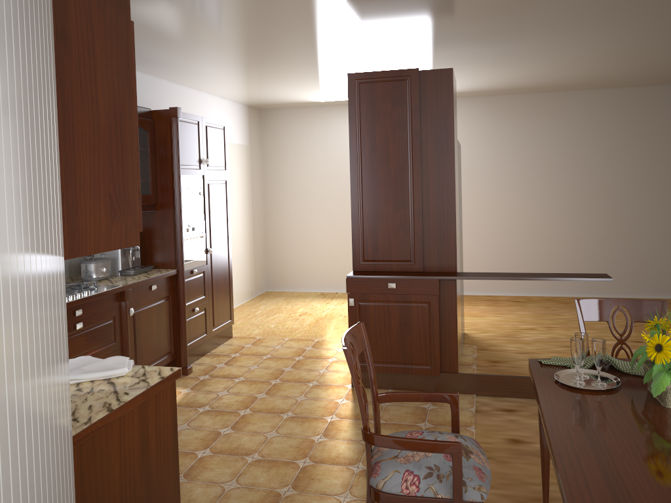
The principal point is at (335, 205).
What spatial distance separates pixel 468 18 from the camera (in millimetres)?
3648

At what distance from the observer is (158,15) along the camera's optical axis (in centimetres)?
339

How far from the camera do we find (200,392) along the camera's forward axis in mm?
4031

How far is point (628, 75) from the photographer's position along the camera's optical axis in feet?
19.4

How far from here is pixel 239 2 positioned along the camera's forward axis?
3.19 meters

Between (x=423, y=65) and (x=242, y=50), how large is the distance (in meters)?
1.65

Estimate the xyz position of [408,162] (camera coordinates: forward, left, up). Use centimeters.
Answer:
(400, -50, 29)

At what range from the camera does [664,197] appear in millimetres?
6669

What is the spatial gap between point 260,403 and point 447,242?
1.65 metres

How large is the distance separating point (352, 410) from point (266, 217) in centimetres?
450

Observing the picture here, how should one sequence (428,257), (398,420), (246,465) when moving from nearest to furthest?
(246,465) < (398,420) < (428,257)

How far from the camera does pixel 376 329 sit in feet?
12.9

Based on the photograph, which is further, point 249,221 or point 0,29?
point 249,221

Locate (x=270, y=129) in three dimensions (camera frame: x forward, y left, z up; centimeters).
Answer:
(778, 87, 102)

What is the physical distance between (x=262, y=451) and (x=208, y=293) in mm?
2042

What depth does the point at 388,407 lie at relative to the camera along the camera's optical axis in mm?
3668

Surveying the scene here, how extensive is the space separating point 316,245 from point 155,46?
4.06m

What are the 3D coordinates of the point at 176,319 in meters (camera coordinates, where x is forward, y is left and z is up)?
(4.42, 1.21, -0.87)

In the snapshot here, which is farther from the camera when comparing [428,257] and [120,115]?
[428,257]

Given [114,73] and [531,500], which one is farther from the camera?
[531,500]

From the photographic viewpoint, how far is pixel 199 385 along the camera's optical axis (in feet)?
13.7

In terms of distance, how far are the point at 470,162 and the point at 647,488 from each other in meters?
6.12

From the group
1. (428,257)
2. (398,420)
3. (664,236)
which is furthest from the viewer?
(664,236)
